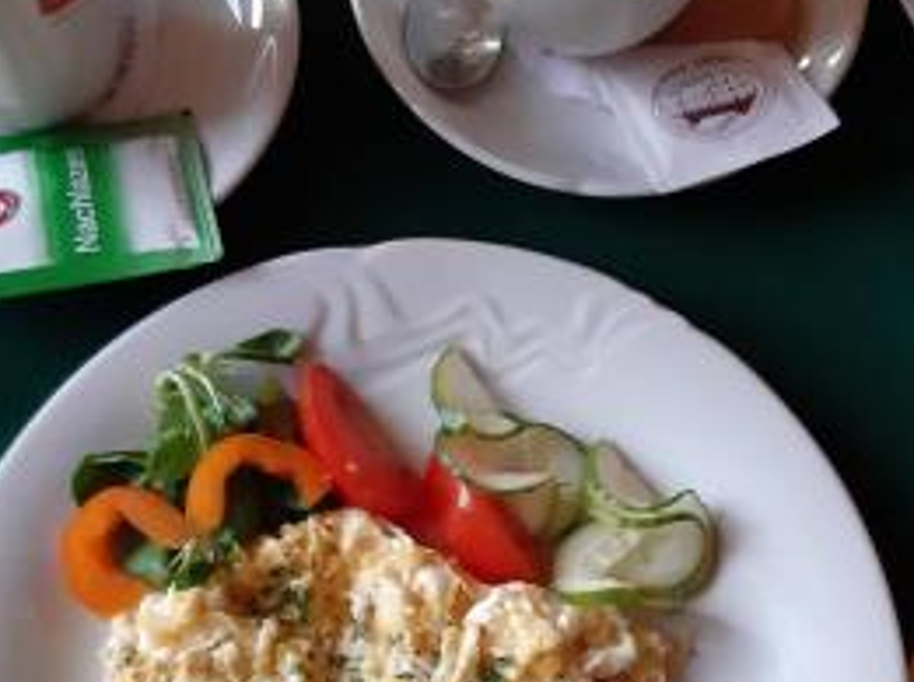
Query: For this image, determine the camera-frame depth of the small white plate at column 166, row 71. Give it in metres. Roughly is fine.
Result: 0.81 metres
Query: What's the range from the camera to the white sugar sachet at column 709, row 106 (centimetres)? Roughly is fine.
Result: 82 centimetres
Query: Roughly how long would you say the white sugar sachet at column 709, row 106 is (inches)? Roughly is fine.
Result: 3 inches
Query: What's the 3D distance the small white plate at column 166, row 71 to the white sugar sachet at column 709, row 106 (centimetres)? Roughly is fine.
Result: 17 centimetres
